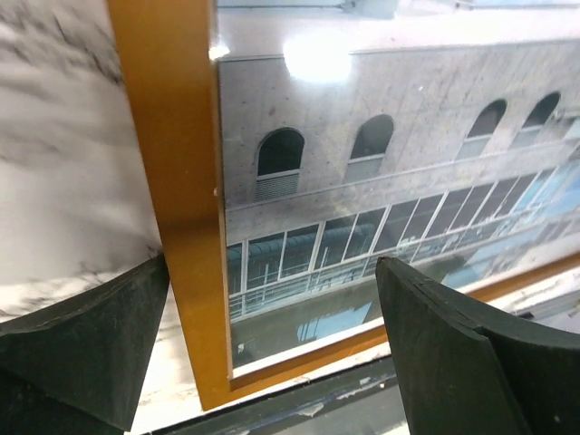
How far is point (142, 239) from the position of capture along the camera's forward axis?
0.451 feet

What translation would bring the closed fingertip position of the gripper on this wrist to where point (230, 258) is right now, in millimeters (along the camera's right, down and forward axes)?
(-21, -3, 7)

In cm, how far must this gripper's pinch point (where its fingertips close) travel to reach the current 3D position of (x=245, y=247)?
1.7

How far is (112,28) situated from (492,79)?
13.6 cm

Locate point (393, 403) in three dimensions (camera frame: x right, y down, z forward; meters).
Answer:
(0.181, 0.325, 0.629)

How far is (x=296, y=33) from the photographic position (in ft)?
0.327

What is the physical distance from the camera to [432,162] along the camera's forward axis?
6.46 inches

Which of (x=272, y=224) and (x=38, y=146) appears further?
(x=272, y=224)

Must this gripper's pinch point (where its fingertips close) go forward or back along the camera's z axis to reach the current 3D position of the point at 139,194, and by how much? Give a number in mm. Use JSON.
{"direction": "back", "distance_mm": 27}

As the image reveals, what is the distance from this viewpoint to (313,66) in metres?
0.109

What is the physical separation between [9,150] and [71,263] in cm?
5.0

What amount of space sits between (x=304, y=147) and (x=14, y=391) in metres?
0.103

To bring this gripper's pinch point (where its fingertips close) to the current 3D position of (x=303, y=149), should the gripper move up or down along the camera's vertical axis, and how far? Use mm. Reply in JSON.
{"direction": "up", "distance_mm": 45}

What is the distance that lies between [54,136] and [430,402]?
0.420 ft

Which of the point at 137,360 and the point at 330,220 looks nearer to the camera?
the point at 137,360

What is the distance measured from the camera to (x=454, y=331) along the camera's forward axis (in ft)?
0.271

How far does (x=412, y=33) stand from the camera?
0.113 metres

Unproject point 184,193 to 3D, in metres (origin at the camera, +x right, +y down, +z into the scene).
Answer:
(-0.035, -0.009, 0.117)

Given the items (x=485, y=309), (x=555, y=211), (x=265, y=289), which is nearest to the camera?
(x=485, y=309)

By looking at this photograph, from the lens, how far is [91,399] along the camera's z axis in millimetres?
85

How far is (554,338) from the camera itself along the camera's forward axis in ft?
0.216

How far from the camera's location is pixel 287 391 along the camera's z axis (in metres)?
0.359

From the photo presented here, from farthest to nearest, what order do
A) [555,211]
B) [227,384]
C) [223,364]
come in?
[555,211] → [227,384] → [223,364]

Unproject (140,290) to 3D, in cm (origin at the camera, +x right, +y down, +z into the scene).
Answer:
(-4.9, 2.2, 11.5)

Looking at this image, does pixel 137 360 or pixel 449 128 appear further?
pixel 449 128

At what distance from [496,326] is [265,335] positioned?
0.167m

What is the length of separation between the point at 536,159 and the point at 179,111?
19.6cm
